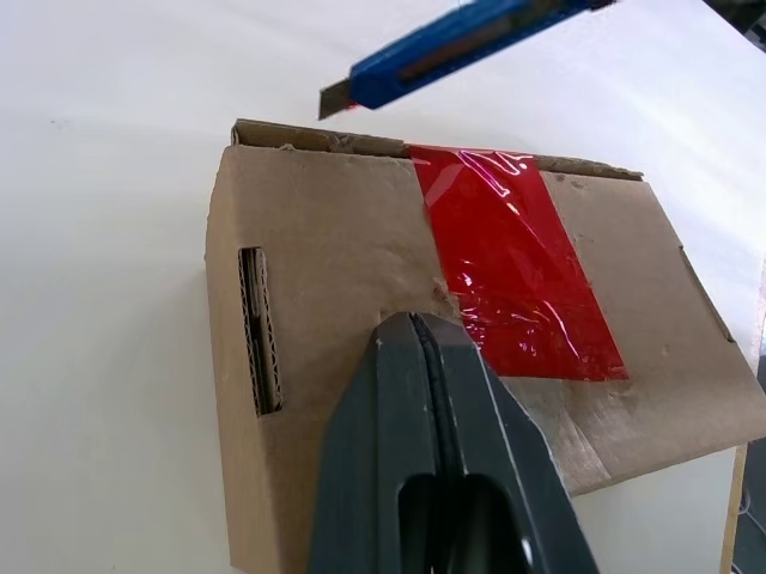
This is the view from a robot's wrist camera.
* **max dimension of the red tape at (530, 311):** 2.7 inches
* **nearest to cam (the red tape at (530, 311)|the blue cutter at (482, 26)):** The blue cutter
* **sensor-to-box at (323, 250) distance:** 4.2 inches
